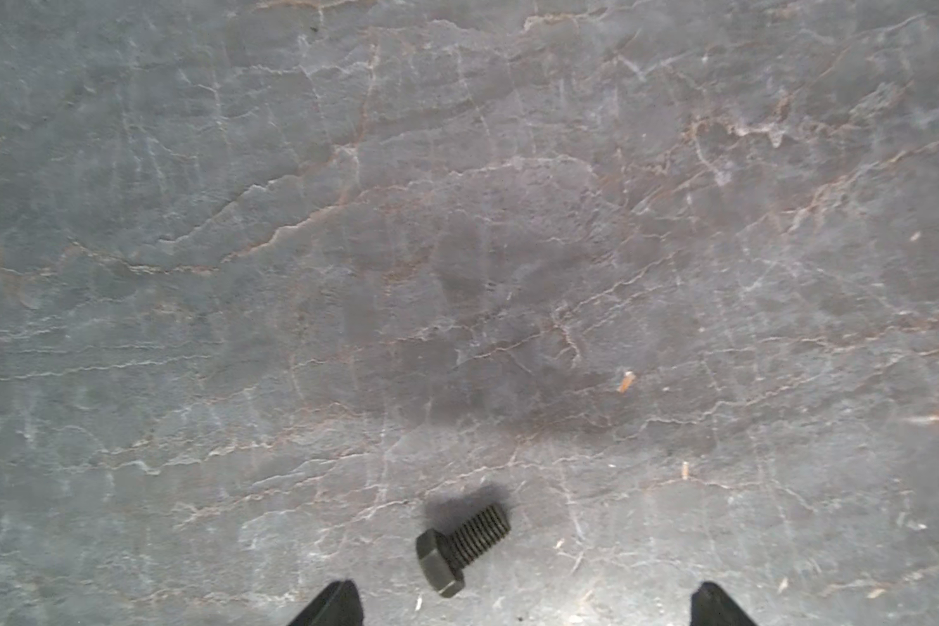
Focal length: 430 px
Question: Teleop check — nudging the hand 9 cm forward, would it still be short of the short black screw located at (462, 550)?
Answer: No

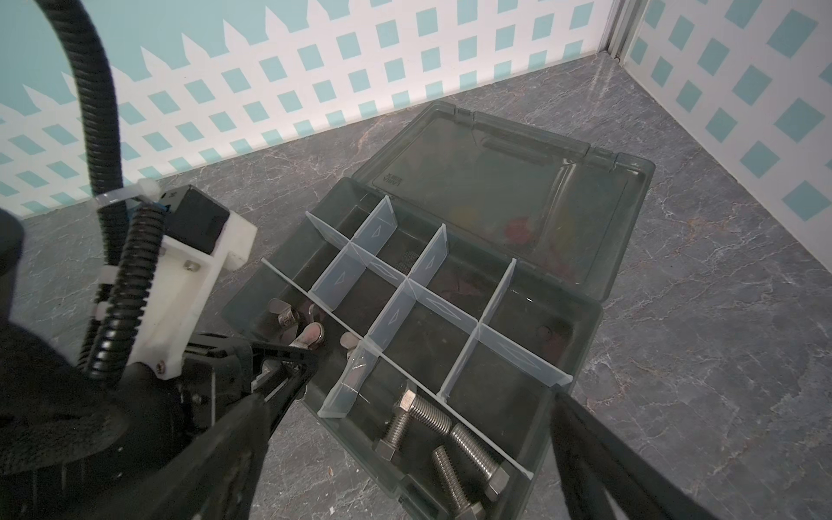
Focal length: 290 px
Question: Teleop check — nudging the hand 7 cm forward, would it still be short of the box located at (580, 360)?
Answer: Yes

